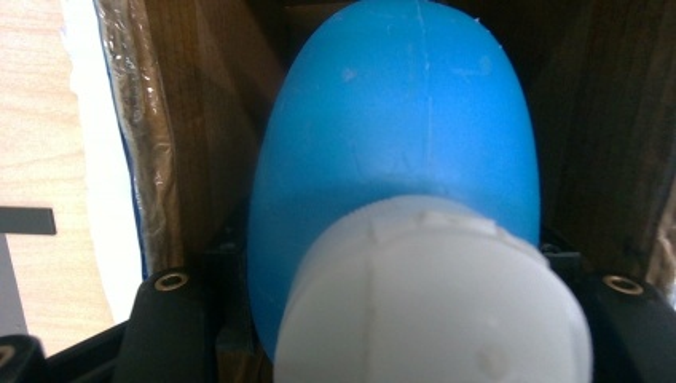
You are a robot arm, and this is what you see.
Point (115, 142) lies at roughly 22 cm from the camera.
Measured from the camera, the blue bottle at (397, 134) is 7 cm away.
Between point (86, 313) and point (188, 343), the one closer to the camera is point (188, 343).
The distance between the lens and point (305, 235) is 8 cm.
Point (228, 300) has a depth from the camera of 9 cm.
